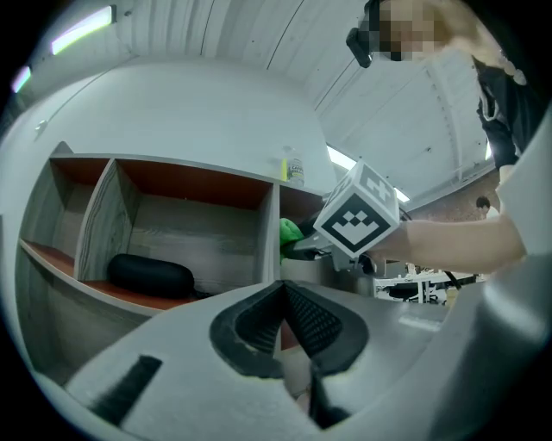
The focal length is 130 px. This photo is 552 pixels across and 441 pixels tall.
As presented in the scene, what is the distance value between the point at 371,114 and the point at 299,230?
2075mm

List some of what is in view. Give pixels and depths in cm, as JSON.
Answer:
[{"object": "green cloth", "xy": [291, 231], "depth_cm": 22.7}]

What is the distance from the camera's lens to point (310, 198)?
0.278 meters

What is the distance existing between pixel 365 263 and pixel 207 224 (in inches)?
12.34

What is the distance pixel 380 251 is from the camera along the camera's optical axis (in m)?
0.139

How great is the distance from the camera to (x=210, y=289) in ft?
0.773

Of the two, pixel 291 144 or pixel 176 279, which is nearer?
pixel 176 279

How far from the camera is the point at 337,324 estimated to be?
2.05 inches

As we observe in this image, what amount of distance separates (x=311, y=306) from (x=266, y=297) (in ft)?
0.106

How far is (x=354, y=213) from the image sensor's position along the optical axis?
0.373ft

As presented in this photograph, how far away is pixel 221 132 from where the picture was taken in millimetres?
375

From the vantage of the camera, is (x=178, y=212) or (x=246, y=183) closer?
(x=246, y=183)

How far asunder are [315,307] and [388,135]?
2529 mm

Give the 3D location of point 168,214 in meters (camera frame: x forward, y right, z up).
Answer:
(0.248, -0.251, 0.009)

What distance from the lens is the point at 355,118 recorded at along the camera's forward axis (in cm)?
132.9

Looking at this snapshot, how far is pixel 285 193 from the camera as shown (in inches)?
10.18

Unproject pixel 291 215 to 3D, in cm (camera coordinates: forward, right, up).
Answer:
(36.8, 3.7, 0.7)

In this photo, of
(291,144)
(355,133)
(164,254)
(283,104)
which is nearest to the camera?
(164,254)
